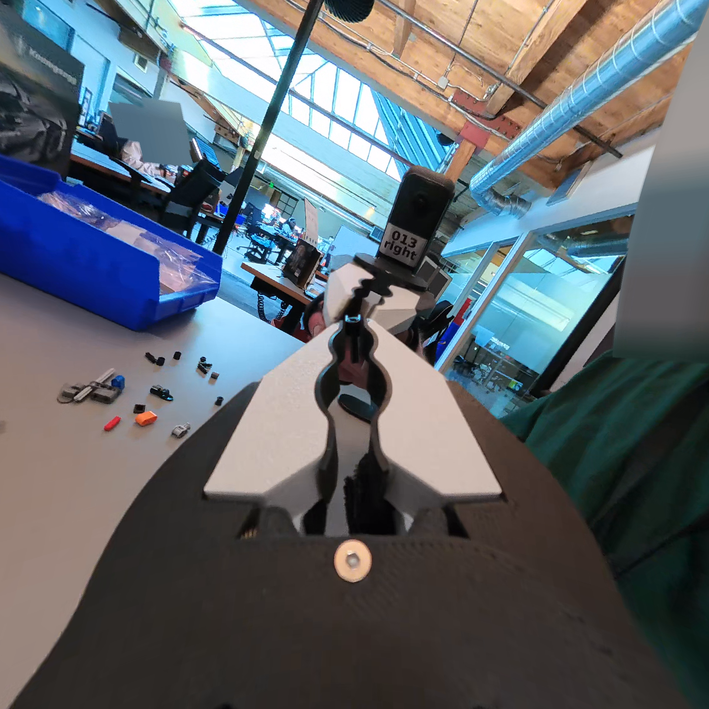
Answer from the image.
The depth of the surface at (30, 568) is 146 millimeters.
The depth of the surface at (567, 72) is 2844 millimeters.
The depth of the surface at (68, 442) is 211 millimeters.
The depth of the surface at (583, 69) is 2741 millimeters.
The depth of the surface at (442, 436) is 76 millimeters.
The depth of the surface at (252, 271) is 1646 millimeters.
